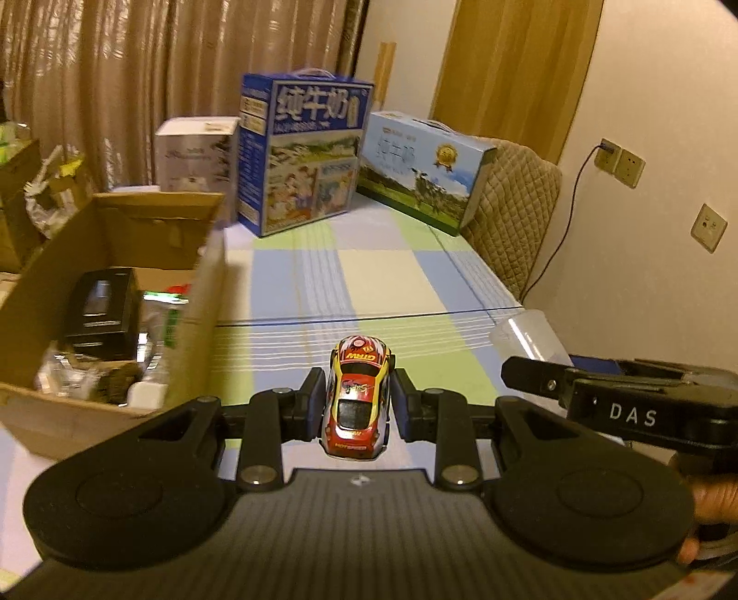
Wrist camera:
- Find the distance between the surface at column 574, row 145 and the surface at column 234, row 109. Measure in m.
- 1.396 m
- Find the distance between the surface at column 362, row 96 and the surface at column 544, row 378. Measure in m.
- 0.585 m
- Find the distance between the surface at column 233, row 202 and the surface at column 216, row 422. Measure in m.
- 0.577 m
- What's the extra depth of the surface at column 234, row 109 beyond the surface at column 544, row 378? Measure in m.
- 1.204 m
